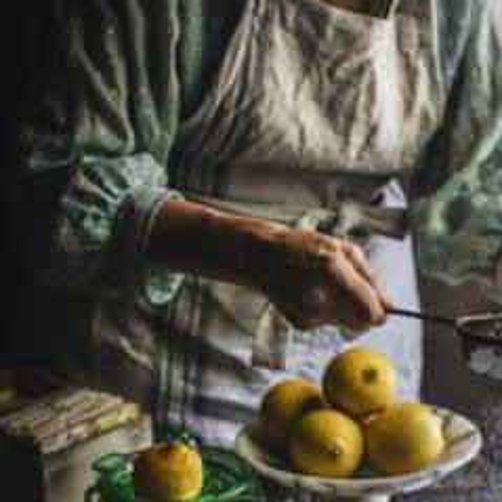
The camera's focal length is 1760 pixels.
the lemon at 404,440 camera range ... 1.45 meters
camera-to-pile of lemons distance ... 1.47 meters
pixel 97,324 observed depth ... 1.70 meters
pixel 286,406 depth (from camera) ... 1.49 meters
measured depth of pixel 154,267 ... 1.51 meters
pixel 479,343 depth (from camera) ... 1.38 meters
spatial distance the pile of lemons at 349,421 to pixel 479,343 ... 0.15 meters
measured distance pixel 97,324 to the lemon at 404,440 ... 0.40 meters
